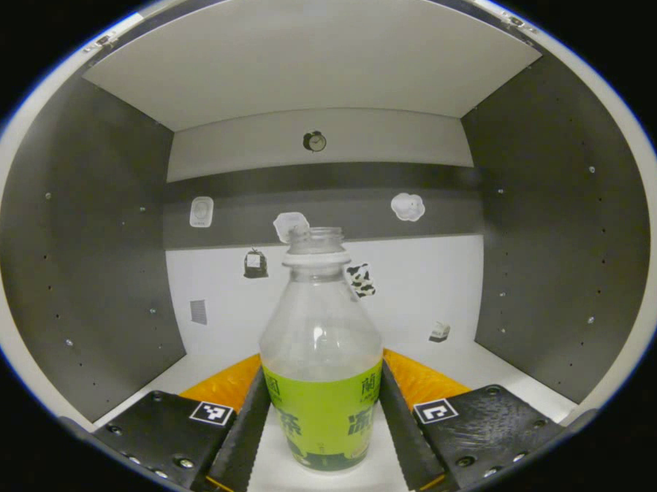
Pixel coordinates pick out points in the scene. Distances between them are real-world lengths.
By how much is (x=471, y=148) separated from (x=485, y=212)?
0.118 m

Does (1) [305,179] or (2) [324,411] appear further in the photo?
(1) [305,179]

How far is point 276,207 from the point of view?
0.944 ft

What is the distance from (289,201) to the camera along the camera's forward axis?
0.288 m

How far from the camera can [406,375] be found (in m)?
0.102

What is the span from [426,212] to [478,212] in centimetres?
9.2

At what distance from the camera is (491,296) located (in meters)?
0.273

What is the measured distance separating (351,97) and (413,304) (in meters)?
0.338

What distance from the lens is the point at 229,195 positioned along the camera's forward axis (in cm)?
28.6

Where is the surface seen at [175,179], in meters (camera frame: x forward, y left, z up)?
(0.282, 0.228, 0.114)

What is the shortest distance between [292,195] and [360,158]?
0.107 m

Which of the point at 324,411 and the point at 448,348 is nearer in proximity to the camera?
the point at 324,411

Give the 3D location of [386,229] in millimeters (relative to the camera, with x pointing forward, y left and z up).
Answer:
(292, -75, 24)

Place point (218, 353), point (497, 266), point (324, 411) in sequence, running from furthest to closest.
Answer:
point (218, 353) > point (497, 266) > point (324, 411)

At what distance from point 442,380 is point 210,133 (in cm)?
40.8

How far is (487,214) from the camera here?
27.8 centimetres

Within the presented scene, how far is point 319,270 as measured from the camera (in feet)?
0.326

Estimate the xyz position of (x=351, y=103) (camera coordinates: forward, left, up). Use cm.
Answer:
(27.8, -3.5, 23.4)

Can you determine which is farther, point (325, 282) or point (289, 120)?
point (289, 120)

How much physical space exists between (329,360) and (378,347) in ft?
0.090

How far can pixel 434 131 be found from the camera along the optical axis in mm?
291

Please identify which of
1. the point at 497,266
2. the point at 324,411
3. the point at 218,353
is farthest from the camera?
the point at 218,353

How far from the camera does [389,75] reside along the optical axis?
204 mm
